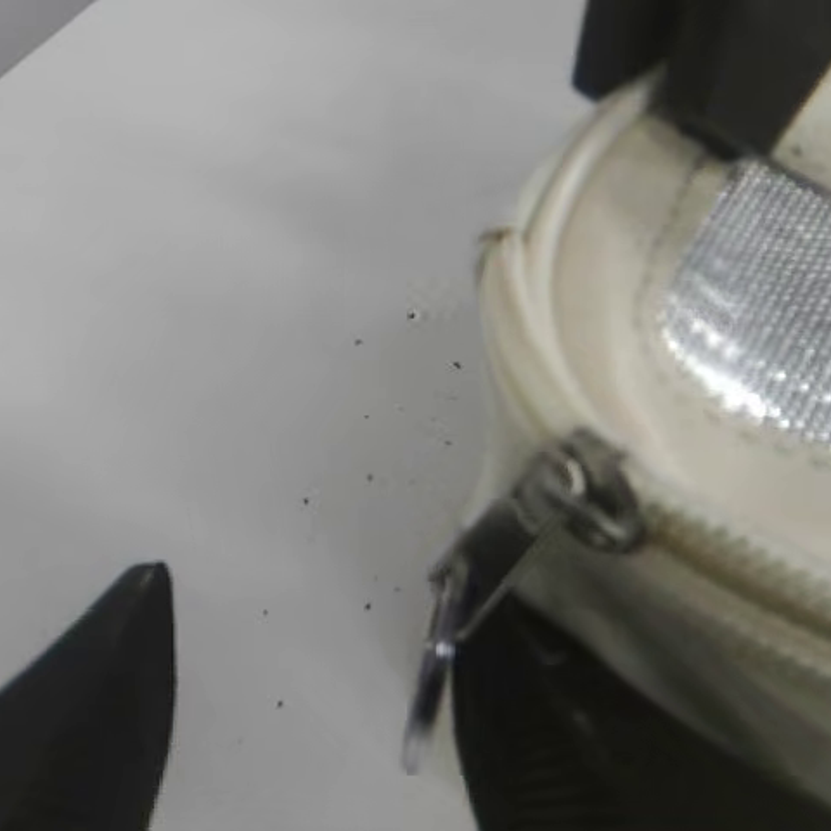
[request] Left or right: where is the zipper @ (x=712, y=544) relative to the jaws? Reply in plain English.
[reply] Right!
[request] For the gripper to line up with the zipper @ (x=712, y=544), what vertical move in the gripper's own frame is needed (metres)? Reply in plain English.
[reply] Roughly 0.032 m up.
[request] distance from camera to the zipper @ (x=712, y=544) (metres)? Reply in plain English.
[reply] Its depth is about 0.077 m.
